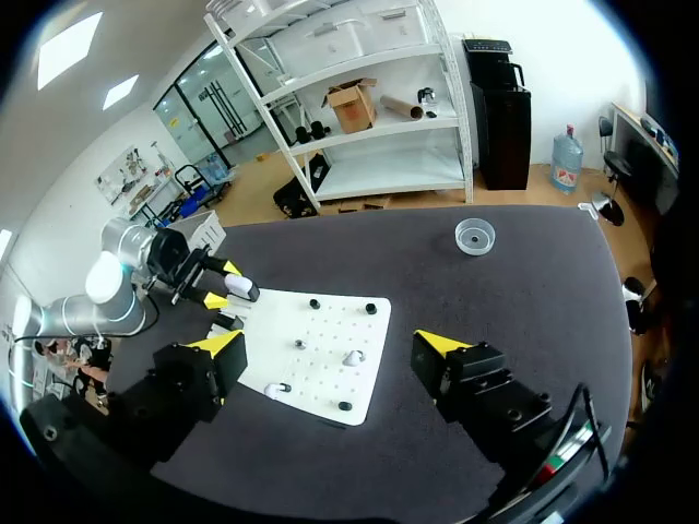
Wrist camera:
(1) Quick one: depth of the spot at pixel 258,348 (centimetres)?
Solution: 30.3cm
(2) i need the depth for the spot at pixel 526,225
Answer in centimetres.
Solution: 26.5cm
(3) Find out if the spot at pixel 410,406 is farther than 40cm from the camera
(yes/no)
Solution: No
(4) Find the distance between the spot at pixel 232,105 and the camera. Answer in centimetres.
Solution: 279.5cm
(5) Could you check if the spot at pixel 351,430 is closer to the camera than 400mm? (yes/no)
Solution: Yes
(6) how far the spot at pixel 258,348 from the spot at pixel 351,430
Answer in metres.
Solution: 0.176m
